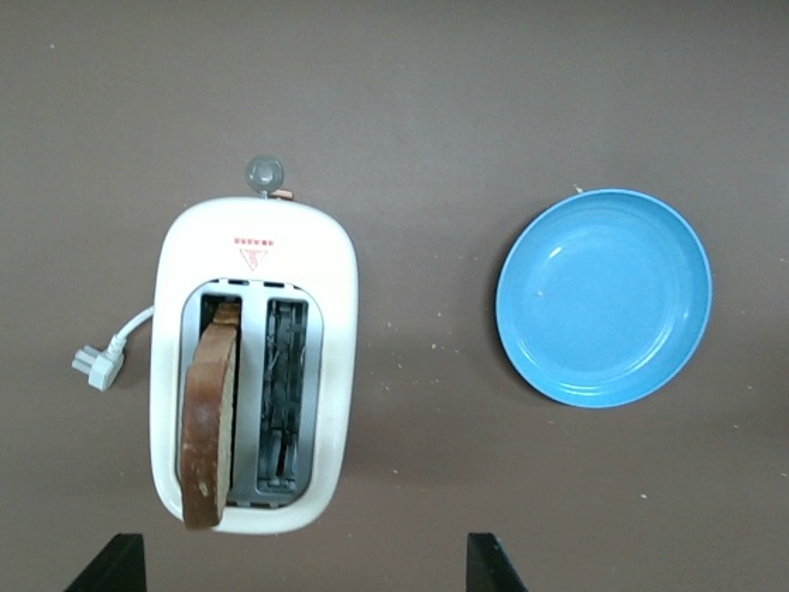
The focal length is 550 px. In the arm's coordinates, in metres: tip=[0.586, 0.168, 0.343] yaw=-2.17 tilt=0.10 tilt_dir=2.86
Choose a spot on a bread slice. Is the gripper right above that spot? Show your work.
Bread slice: at (206, 434)
Where the gripper would land: (316, 383)
Gap right in the image ≈ -0.054 m
Gap up in the image ≈ -0.004 m
Image right, in the arm's axes = (cos(yaw), sin(yaw)) = (cos(-2.17), sin(-2.17)) = (-0.564, -0.826)
Image up, in the arm's axes = (-sin(yaw), cos(yaw)) = (0.826, -0.564)
Move = gap right · image right + gap up · image up = -0.054 · (-0.564, -0.826) + (-0.004) · (0.826, -0.564) = (0.027, 0.047) m
New position = tip + move = (0.586, 0.168) + (0.027, 0.047) = (0.613, 0.215) m
Length of the move = √(0.027² + 0.047²) = 0.054 m
Lined up (within 0.02 m)? 0.054 ≥ 0.02, so no
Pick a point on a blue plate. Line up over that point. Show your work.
Blue plate: at (606, 290)
Where the gripper would land: (316, 383)
Gap right in the image ≈ 0.268 m
Gap up in the image ≈ 0.038 m
Image right, in the arm's axes = (cos(yaw), sin(yaw)) = (cos(-2.17), sin(-2.17)) = (-0.564, -0.826)
Image up, in the arm's axes = (-sin(yaw), cos(yaw)) = (0.826, -0.564)
Move = gap right · image right + gap up · image up = 0.268 · (-0.564, -0.826) + 0.038 · (0.826, -0.564) = (-0.120, -0.243) m
New position = tip + move = (0.586, 0.168) + (-0.120, -0.243) = (0.466, -0.075) m
Length of the move = √((-0.120)² + (-0.243)²) = 0.271 m
Already lined up (within 0.02 m)? 0.271 ≥ 0.02, so no
